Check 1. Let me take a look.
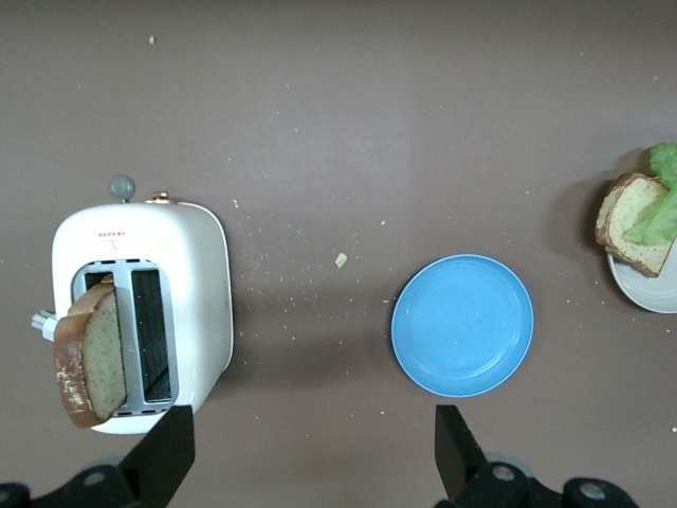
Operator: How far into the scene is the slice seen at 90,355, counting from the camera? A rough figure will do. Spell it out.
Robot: thirty-two centimetres
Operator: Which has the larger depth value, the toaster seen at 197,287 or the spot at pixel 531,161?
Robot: the spot at pixel 531,161
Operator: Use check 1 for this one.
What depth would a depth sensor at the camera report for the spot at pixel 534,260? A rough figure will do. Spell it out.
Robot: fifty-seven centimetres
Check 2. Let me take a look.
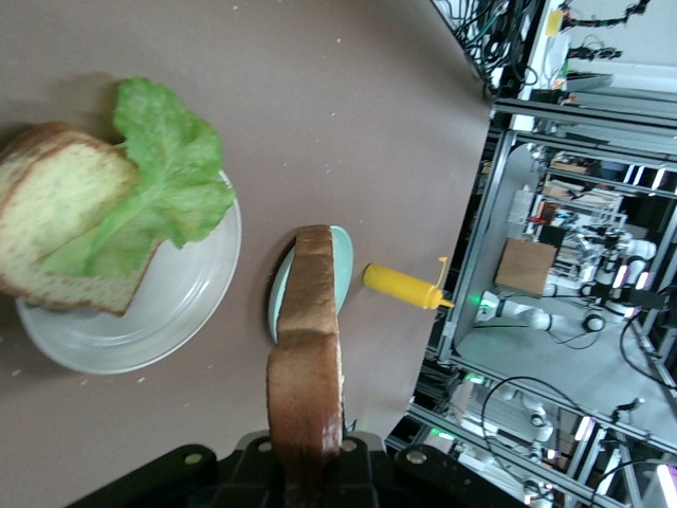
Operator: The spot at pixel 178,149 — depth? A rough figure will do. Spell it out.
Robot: thirty-one centimetres
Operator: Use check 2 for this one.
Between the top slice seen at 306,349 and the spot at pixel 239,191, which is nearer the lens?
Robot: the top slice seen at 306,349
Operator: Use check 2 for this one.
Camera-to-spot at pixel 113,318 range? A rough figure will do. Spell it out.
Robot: thirty-four centimetres
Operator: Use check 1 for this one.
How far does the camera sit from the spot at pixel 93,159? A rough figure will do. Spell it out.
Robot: fifty-one centimetres
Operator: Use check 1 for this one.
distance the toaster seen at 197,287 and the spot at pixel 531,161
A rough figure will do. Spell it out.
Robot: forty-six centimetres
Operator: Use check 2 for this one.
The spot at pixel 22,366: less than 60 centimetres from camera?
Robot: yes
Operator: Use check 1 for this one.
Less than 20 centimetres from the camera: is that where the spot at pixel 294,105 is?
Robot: no
